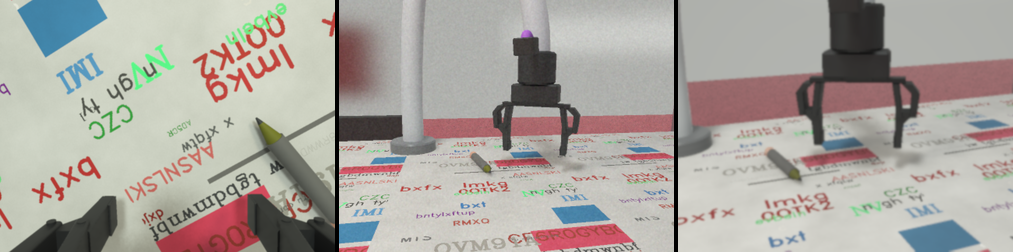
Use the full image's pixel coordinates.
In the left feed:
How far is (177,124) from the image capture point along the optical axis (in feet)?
0.597

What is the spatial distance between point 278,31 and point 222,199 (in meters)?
0.131

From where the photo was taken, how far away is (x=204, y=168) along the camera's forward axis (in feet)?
0.602

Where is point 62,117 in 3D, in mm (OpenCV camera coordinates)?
(-82, -7, 186)

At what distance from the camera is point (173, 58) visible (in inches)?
7.01

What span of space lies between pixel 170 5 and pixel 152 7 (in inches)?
0.49

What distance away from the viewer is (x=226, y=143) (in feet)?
0.594

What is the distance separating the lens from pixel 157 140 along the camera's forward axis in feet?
0.603

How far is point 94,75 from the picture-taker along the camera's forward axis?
0.182 m

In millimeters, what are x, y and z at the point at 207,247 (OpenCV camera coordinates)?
(31, 96, 188)

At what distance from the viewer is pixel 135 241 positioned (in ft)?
0.627

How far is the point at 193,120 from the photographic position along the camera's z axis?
0.594 feet

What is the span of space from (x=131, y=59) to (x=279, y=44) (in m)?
0.109

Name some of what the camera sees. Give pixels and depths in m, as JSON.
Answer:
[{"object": "marker", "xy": [300, 172], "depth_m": 0.166}]

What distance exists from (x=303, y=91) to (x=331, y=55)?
0.032m
